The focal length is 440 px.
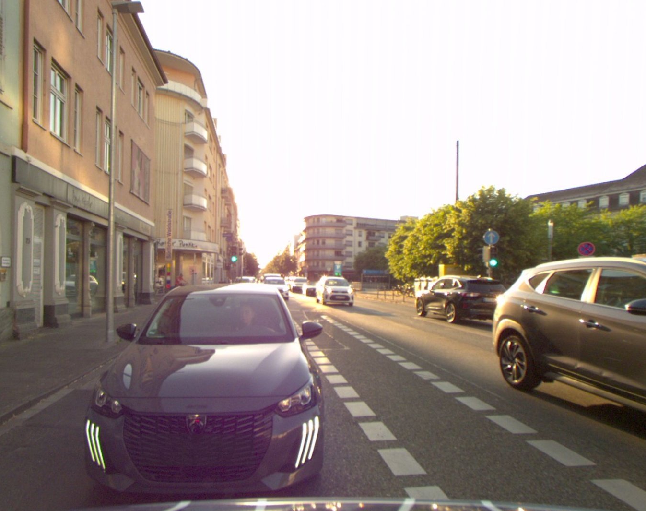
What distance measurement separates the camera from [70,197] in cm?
1091

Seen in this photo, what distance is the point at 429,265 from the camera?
36205 millimetres

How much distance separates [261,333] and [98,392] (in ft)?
6.70

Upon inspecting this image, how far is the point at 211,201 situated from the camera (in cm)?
4625

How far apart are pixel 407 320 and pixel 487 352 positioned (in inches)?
278

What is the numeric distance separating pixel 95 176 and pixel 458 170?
24615 mm

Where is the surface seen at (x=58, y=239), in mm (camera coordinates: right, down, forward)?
(-6684, -409, 10192)

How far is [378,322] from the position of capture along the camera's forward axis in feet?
50.3

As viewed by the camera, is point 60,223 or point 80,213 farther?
point 80,213

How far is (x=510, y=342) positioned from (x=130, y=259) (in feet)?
51.0

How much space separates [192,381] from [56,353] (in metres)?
6.63

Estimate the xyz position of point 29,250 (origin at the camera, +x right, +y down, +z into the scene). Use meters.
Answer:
(-6.44, -0.13, 8.78)

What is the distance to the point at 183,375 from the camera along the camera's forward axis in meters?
3.16

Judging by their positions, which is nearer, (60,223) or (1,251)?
(1,251)

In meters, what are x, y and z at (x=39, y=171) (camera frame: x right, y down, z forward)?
(-6.54, -1.94, 9.35)

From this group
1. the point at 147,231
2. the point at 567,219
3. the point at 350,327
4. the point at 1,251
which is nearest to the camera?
the point at 1,251

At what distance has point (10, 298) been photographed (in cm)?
812

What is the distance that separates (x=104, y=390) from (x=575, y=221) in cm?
9381

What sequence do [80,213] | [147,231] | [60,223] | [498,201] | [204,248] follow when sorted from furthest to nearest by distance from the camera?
[204,248]
[498,201]
[147,231]
[80,213]
[60,223]

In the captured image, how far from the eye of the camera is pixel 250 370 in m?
3.27

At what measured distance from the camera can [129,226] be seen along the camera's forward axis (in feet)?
53.5

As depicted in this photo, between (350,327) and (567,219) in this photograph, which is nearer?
(350,327)

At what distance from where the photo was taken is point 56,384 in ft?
18.7
